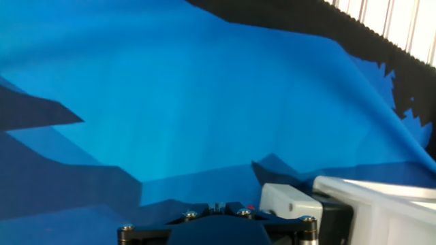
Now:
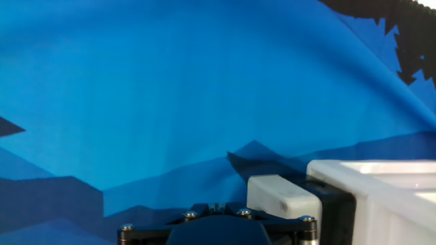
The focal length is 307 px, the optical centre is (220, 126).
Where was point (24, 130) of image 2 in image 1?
[83, 121]
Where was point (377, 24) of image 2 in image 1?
[378, 67]
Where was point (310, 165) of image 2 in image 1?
[318, 179]
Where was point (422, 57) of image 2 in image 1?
[412, 99]
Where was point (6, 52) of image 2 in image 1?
[79, 52]
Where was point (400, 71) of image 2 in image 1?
[394, 108]
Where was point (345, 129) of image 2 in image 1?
[349, 152]
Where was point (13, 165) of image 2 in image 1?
[68, 150]
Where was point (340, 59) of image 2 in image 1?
[349, 92]
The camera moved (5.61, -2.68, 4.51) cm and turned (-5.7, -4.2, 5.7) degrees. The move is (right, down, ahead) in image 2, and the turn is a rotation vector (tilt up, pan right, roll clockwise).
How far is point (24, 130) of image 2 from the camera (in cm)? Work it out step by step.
Match in image 1: (83, 121)
Lens distortion: small
Corrected for the turn = (83, 121) rotated by (5.7, 4.2, -5.7) degrees = (107, 103)
Shift in x = 107 - 24 = 83 px
Pixels from centre = 107 - 220 = -113 px
Depth = (focal length * move right - pixels from centre * move ahead) / shift = (307 * 5.61 - (-113) * 4.51) / 83 = (1722.27 - (-509.63)) / 83 = 2231.9 / 83 = 26.9 cm
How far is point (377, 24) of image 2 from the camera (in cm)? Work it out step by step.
Match in image 1: (378, 67)
Lens distortion: small
Corrected for the turn = (378, 67) rotated by (5.7, 4.2, -5.7) degrees = (404, 14)
Shift in x = 404 - 377 = 27 px
Pixels from centre = 404 - 220 = 184 px
Depth = (focal length * move right - pixels from centre * move ahead) / shift = (307 * 5.61 - 184 * 4.51) / 27 = (1722.27 - 829.84) / 27 = 892.43 / 27 = 33.1 cm
